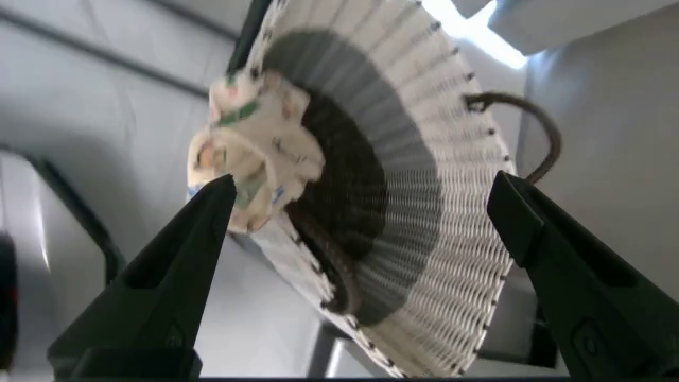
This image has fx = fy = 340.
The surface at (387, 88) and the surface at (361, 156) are 19.2 centimeters apart.
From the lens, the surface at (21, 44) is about 59.4 centimeters away.
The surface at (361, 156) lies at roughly 71.0 centimeters from the camera.
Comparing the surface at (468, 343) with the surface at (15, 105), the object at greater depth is the surface at (15, 105).
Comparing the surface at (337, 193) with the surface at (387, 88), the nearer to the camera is the surface at (387, 88).
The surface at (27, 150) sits 59.6 centimeters from the camera.
